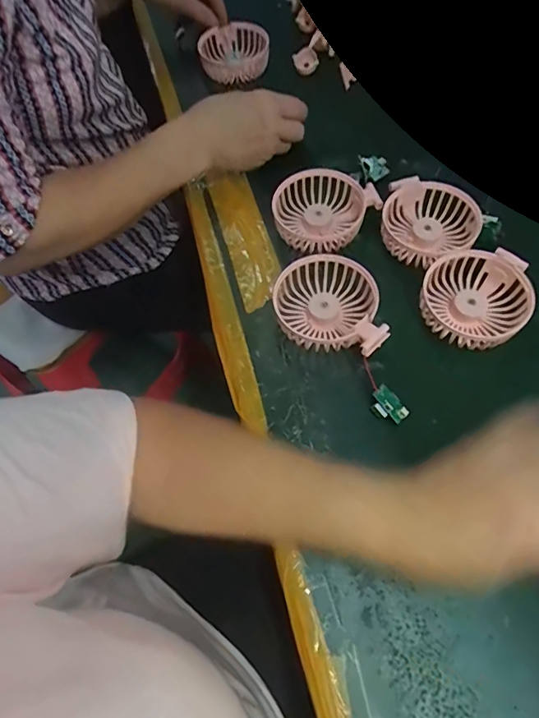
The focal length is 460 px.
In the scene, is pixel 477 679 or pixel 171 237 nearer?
pixel 477 679

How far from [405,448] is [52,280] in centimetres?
46.7

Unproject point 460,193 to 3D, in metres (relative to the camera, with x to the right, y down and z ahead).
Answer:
(0.185, -0.160, 0.444)

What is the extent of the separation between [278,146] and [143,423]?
1.099 feet

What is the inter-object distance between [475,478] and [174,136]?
0.39 meters

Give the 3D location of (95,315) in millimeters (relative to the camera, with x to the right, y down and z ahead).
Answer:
(-268, -66, 707)

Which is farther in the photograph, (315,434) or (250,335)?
(250,335)

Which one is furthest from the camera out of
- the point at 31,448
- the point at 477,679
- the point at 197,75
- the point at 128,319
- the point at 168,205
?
the point at 128,319

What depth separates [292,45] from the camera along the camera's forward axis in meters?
0.64

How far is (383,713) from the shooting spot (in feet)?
0.95

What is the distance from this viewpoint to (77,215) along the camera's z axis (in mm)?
426

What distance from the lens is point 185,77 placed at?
598 millimetres

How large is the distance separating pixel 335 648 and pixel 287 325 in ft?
0.80

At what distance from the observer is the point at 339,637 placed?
0.31 m

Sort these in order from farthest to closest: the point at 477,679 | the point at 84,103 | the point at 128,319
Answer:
the point at 128,319
the point at 84,103
the point at 477,679

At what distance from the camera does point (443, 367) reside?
0.40m

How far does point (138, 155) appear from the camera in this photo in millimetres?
435

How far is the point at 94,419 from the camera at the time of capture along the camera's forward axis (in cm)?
28.7

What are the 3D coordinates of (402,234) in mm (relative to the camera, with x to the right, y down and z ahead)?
(128, -120, 443)

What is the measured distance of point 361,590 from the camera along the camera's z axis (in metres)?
0.32

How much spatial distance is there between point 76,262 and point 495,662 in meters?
0.57

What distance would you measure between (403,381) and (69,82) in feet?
1.36

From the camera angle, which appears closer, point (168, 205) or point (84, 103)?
point (84, 103)
